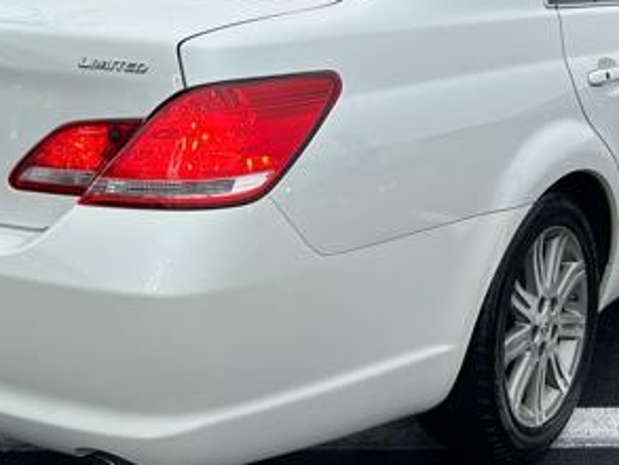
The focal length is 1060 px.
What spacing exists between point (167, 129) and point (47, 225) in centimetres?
31

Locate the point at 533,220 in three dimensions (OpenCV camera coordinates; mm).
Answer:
(539, -30, 2561)

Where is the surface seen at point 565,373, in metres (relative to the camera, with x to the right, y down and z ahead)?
(0.69, 0.38, 2.90)

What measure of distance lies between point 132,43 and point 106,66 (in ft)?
0.21

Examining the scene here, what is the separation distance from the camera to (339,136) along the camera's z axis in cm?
199

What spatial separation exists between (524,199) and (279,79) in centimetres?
77

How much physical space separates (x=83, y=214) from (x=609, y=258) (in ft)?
5.46

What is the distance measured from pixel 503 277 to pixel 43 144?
1113 millimetres

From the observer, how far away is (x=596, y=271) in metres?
2.95

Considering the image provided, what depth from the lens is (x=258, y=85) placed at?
1933 mm

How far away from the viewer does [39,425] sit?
6.61ft

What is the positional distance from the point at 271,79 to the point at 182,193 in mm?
274

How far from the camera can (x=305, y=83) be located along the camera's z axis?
1987 mm

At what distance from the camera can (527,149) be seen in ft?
8.10

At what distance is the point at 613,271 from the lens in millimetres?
3035

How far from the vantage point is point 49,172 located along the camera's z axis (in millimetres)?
1991

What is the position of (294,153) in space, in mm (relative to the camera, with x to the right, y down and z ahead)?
(-27, -146, 1933)

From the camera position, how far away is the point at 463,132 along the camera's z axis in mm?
2275
